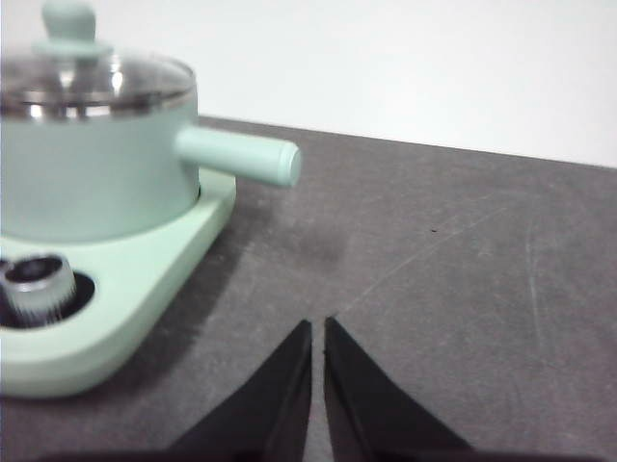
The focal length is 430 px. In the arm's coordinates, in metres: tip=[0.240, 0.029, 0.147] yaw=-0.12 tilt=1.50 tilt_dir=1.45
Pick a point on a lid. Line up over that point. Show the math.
Lid: at (71, 76)
Spot straight below the gripper: below the picture
Gap right in the picture ≈ -0.159 m
Gap up in the picture ≈ 0.195 m
Picture right, in the arm's axes = (cos(yaw), sin(yaw)) = (cos(-0.12), sin(-0.12)) = (0.993, -0.120)
Picture up, in the arm's axes = (-sin(yaw), cos(yaw)) = (0.120, 0.993)
Move = gap right × picture right + gap up × picture up = -0.159 × (0.993, -0.120) + 0.195 × (0.120, 0.993) = (-0.134, 0.213) m
New position = tip + move = (0.240, 0.029) + (-0.134, 0.213) = (0.106, 0.242) m
Length of the move = √((-0.134)² + 0.213²) = 0.252 m
Already lined up (within 0.02 m)? 0.252 ≥ 0.02, so no
